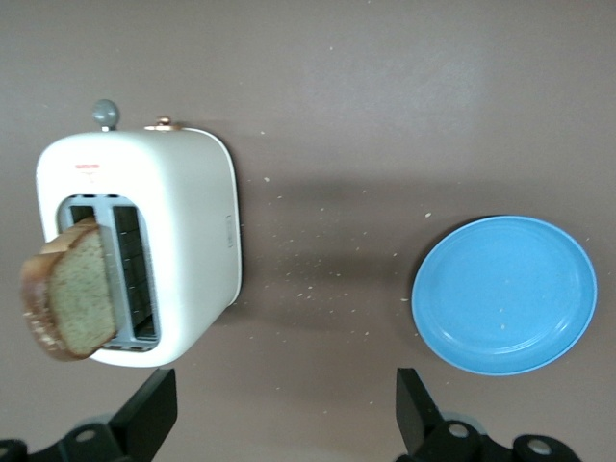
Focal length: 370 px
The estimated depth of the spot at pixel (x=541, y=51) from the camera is 37.5 centimetres.
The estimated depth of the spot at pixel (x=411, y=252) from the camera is 45.0 centimetres.
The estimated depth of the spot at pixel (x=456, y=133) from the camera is 40.7 centimetres.
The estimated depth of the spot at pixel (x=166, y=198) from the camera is 31.3 centimetres.
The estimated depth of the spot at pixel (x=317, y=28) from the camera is 40.1 centimetres.
